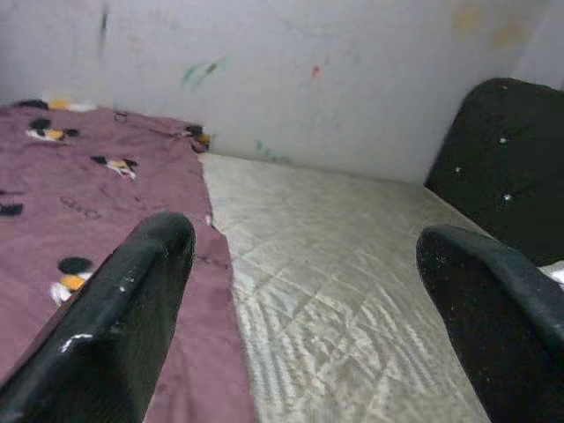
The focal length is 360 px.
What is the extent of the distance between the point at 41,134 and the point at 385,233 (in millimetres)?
1037

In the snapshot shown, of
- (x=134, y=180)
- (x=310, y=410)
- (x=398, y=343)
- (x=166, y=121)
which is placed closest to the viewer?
(x=310, y=410)

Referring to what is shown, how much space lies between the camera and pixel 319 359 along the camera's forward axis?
0.615 meters

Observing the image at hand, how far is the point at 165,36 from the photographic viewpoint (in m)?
1.137

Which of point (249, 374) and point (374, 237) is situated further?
point (374, 237)

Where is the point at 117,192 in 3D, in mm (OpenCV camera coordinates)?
(-402, -48, 856)

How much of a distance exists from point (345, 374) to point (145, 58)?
3.594 ft

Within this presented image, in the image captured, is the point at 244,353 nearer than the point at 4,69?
Yes

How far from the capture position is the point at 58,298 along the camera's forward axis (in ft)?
1.818

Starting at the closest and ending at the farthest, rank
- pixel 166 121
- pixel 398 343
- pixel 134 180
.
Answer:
pixel 398 343 → pixel 134 180 → pixel 166 121

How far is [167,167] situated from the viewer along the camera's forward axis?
1.053m

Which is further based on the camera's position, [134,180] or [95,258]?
[134,180]

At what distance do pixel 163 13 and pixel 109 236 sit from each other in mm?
775

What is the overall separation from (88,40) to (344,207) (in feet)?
3.149

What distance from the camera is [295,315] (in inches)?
27.33

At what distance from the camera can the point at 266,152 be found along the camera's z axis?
4.678 feet

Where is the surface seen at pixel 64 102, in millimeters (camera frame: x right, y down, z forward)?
(-693, -346, 1117)

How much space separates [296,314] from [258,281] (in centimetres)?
10.9

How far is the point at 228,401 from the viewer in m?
0.467

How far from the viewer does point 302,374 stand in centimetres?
57.8

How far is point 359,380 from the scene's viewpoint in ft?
1.963

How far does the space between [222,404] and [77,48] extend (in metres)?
1.115

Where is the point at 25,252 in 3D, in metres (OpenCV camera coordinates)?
(-0.451, 0.070, 0.620)
